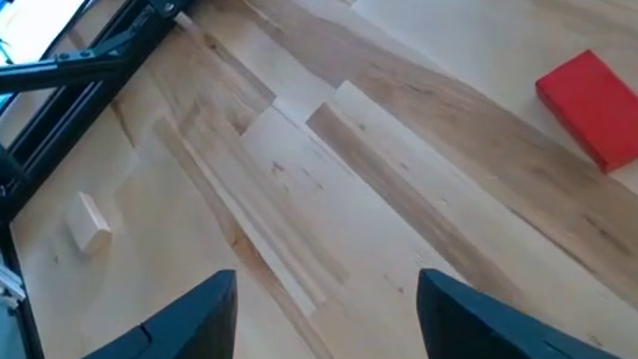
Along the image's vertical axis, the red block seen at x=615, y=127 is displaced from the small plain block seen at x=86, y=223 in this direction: up.
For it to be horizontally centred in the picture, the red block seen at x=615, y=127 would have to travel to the left.
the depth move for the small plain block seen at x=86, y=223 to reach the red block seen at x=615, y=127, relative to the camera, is closer
